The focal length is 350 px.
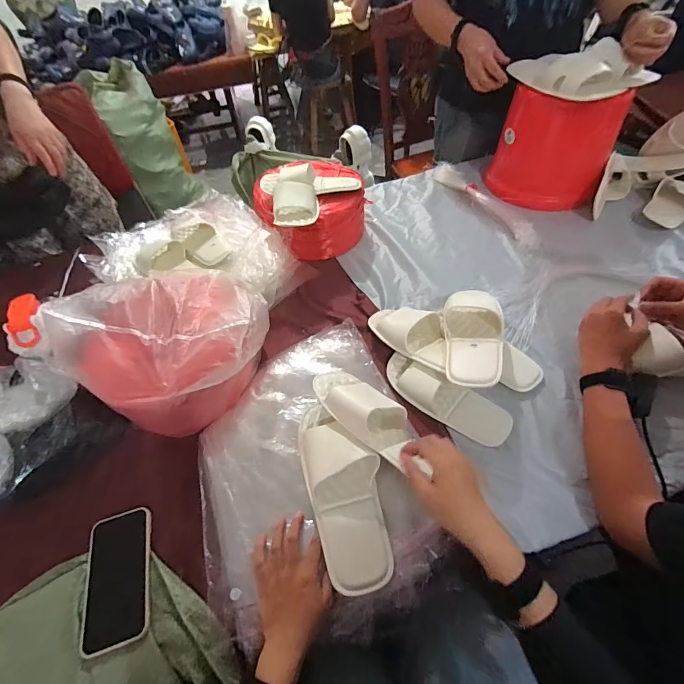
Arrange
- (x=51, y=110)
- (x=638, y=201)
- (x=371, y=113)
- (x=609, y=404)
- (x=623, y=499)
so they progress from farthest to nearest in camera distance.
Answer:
1. (x=371, y=113)
2. (x=51, y=110)
3. (x=638, y=201)
4. (x=609, y=404)
5. (x=623, y=499)

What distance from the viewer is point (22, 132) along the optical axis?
73.5 centimetres

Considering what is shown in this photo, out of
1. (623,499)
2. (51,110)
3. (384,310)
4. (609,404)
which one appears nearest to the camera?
(623,499)

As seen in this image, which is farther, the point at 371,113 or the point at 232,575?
the point at 371,113

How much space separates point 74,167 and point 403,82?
1186 mm

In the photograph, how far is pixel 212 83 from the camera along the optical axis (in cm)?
208.4

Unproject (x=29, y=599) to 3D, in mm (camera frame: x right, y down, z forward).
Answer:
(-414, 340, 468)

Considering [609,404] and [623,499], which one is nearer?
[623,499]

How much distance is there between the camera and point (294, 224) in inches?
29.12

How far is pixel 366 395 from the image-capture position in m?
0.550

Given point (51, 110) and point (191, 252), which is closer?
point (191, 252)

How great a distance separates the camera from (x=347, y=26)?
1988 mm

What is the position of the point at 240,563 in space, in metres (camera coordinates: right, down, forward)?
(-0.138, 0.300, 0.479)

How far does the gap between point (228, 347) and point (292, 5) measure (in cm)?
216.7

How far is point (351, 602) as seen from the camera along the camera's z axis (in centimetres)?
46.1

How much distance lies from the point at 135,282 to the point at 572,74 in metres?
0.921

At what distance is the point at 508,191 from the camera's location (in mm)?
900

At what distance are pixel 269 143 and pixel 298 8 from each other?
1139mm

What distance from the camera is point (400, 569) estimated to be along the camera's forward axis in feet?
1.545

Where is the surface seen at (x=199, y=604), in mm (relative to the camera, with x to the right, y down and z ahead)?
(-186, 341, 460)

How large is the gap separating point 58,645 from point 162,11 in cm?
282.1

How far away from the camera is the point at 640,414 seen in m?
0.544

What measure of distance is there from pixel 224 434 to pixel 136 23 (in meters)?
2.557
